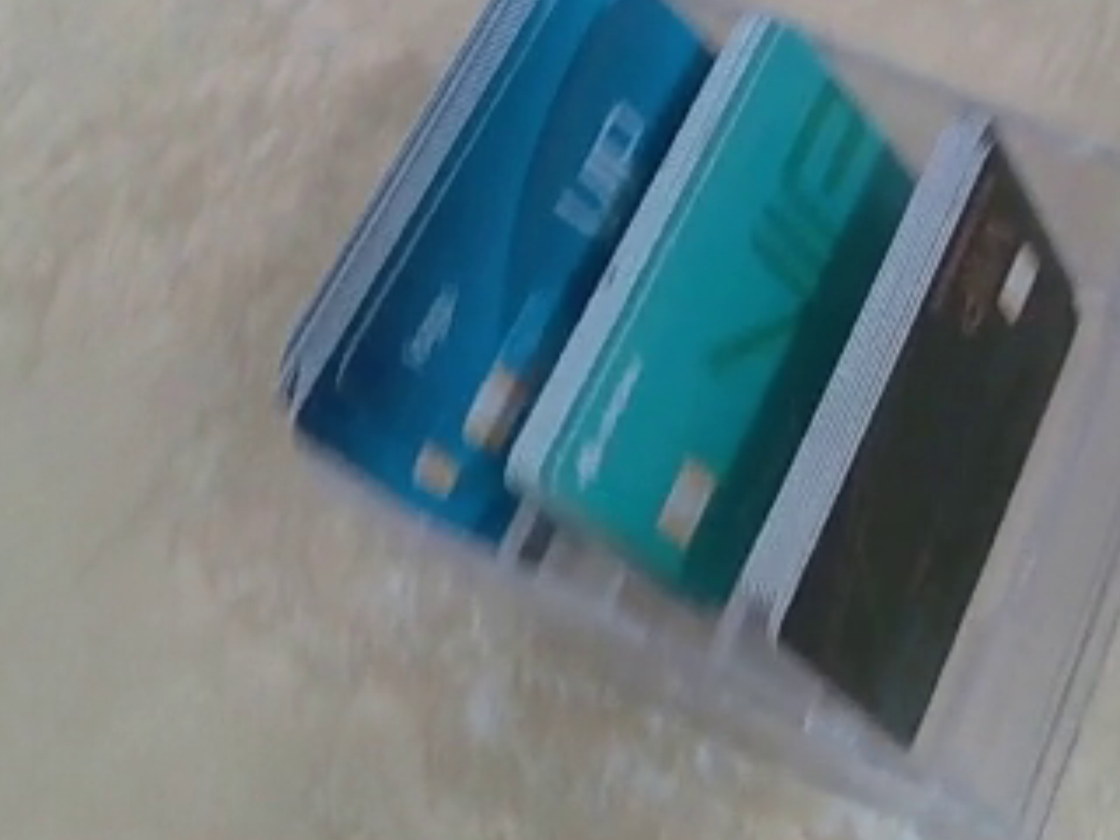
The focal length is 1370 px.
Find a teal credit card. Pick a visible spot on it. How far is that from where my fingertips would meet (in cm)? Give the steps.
Where the fingertips would meet: pixel (613, 814), depth ~ 9.4 cm
Teal credit card: pixel (680, 393), depth ~ 20.8 cm
Forward = object depth - fingertip depth = 20.8 - 9.4 = 11.4 cm
Right of the fingertips ~ 1.1 cm
Down from the fingertips ~ -2.3 cm
Total distance = sqrt(forward**2 + right**2 + down**2) = sqrt(11.4**2 + 1.1**2 + (-2.3)**2) = 11.7 cm
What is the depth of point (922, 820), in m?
0.225
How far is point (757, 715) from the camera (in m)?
0.238
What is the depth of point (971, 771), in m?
0.225
